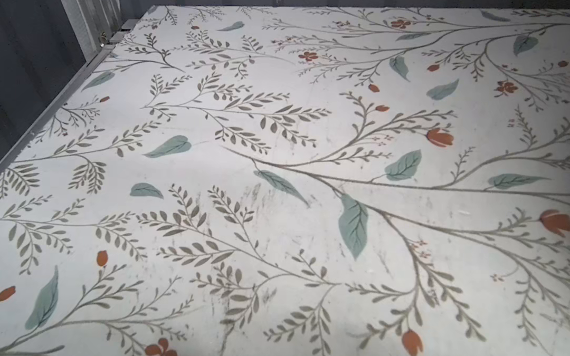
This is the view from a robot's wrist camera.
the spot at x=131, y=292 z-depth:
16.4 cm
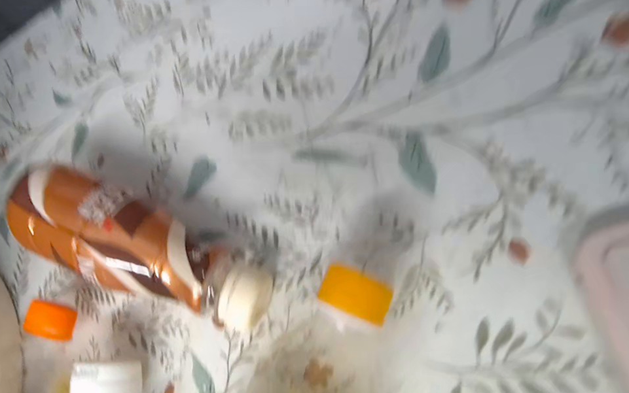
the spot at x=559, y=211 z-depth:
21.8 cm
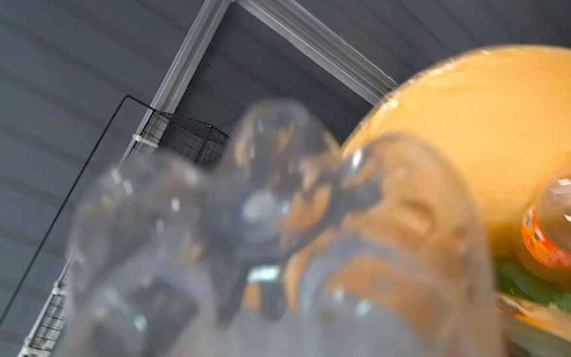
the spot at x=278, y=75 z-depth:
75.0 cm
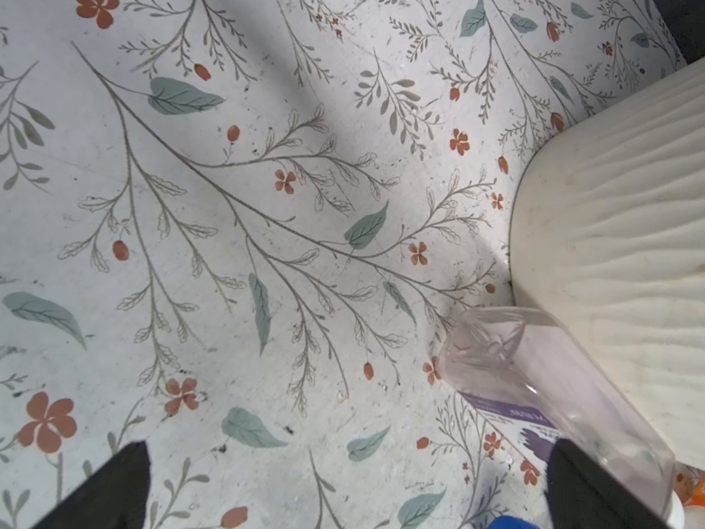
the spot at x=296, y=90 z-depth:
21.1 cm
